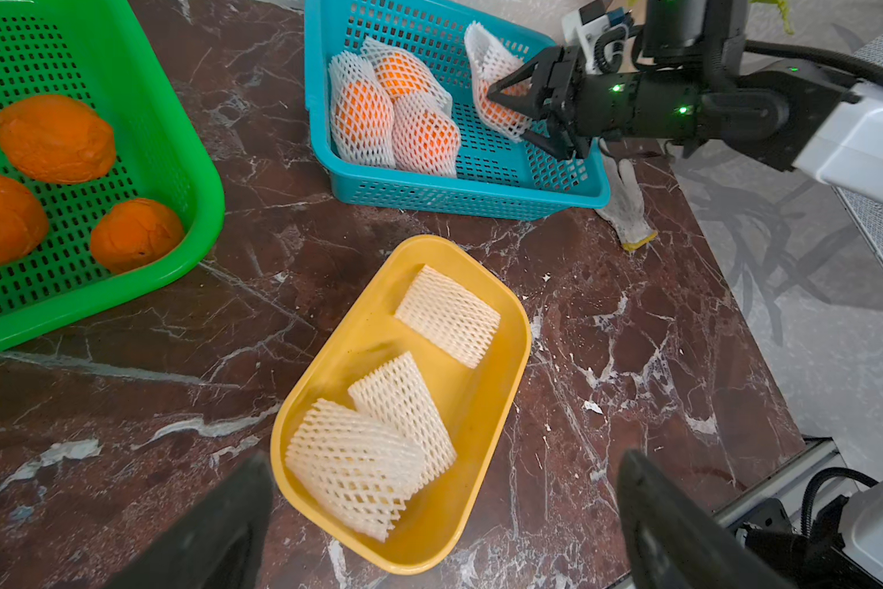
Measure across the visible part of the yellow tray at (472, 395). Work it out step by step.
Actual size ≈ 24.7 cm
Edge pixels: (327, 531), (503, 285)
Size in pixels = √((503 - 327)² + (531 - 285)²) = 302 px
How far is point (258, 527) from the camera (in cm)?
8.9
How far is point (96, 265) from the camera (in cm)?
31.6
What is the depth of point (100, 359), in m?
0.298
